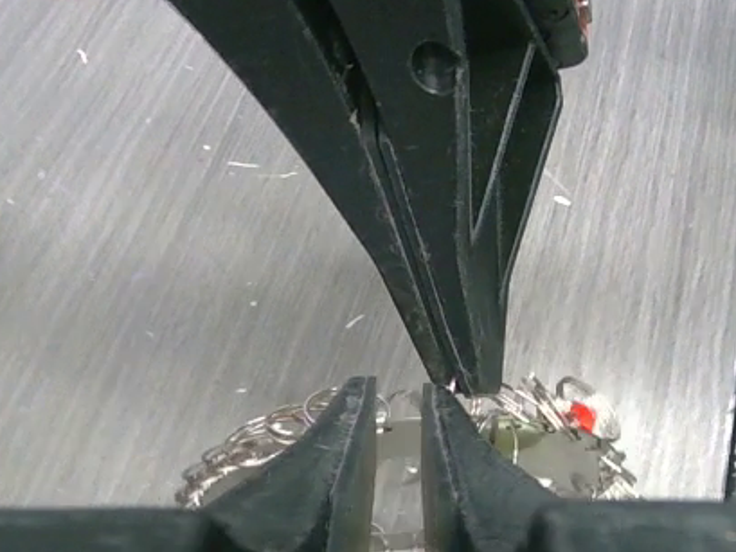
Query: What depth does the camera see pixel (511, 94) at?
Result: 15.5cm.
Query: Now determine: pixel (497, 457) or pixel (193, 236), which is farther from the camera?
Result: Pixel (193, 236).
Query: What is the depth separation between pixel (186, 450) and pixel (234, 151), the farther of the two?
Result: 8.1cm.
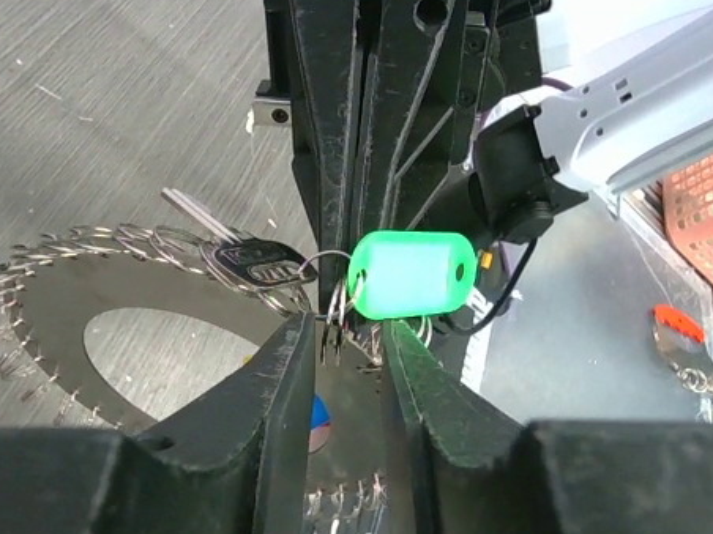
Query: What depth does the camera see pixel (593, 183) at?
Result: 44.2cm.
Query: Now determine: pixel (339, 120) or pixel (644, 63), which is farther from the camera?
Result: Pixel (644, 63).
